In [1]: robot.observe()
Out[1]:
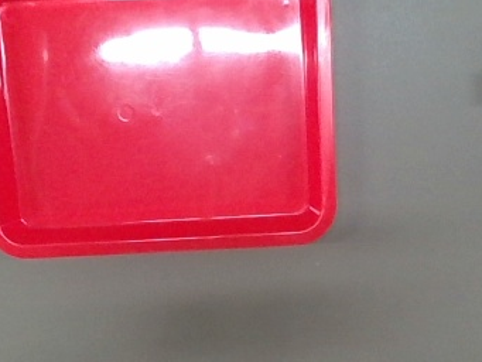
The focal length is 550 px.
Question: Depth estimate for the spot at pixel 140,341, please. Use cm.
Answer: 55.8 centimeters

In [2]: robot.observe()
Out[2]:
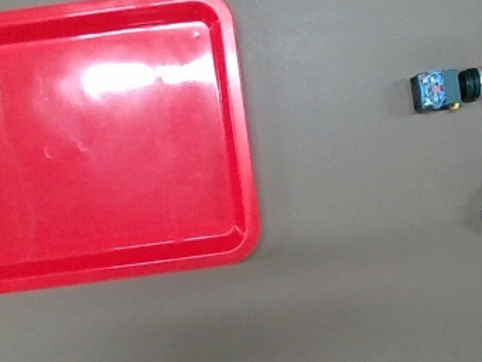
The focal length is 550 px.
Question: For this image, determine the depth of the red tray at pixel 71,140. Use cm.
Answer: 54.9 centimeters

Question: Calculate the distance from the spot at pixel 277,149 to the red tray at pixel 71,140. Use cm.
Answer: 20.6 centimeters

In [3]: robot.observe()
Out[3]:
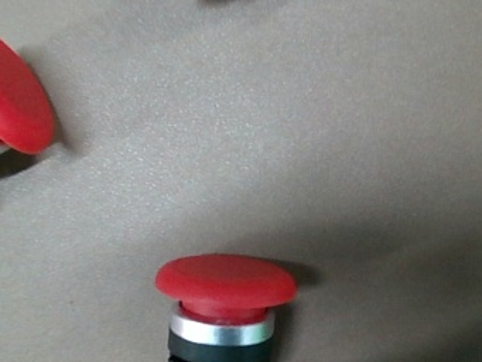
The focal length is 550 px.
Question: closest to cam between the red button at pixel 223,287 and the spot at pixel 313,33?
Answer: the red button at pixel 223,287

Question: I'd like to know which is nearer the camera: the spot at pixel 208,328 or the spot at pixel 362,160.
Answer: the spot at pixel 208,328

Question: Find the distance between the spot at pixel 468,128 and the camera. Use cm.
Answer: 16.6 centimeters

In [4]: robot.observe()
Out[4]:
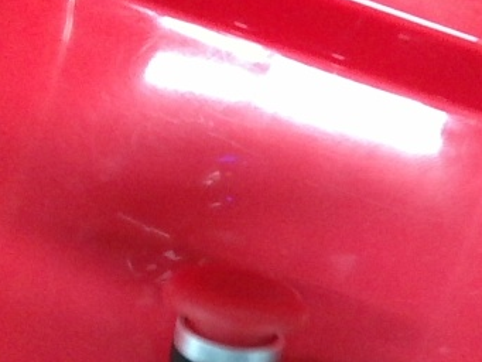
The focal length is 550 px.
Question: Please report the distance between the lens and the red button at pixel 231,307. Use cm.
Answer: 12.9 centimeters

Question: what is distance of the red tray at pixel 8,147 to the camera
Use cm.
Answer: 16.9 centimeters

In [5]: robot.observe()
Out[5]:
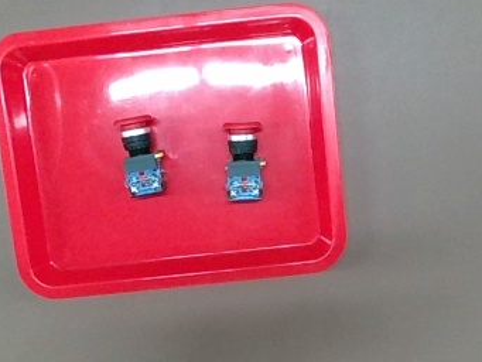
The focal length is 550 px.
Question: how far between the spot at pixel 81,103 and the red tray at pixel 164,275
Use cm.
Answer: 19.3 centimeters

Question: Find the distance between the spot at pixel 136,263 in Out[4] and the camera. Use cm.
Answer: 17.2 centimeters

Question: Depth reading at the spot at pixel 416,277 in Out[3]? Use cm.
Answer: 16.6 centimeters

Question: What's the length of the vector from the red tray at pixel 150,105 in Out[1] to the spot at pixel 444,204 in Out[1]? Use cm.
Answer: 30.4 centimeters

